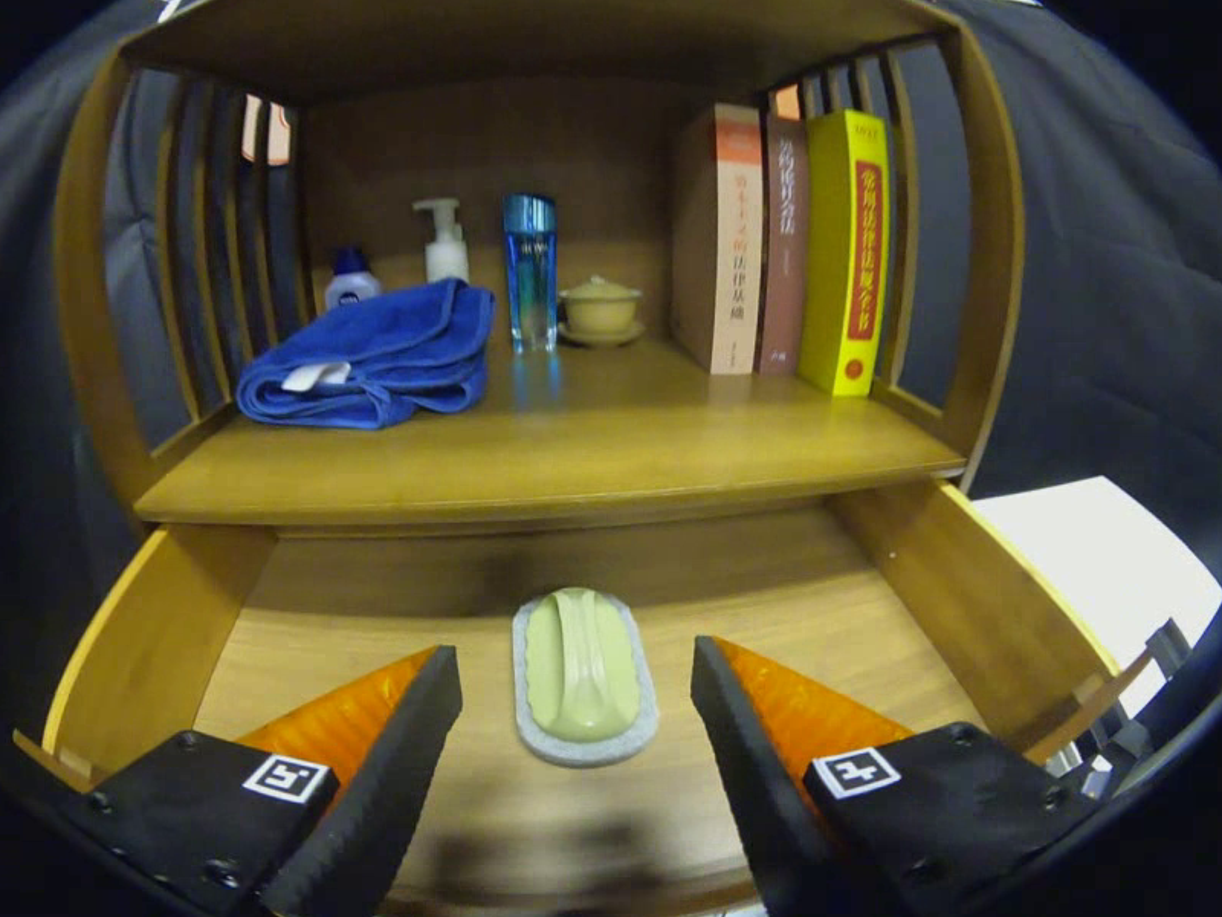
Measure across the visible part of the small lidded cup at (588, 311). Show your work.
True size ≈ 7.8 cm
Edge pixels: (561, 311), (640, 311)
Apparent size = 640 - 561 = 79 px
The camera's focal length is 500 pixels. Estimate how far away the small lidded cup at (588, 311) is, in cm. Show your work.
Distance = focal length * true size / apparent size = 500 * 7.8 / 79 = 49.4 cm
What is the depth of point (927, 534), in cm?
27.3
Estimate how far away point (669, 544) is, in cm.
38.3
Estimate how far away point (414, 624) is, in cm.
31.3
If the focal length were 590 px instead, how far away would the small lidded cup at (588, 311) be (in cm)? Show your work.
Distance = focal length * true size / apparent size = 590 * 7.8 / 79 = 58.3 cm
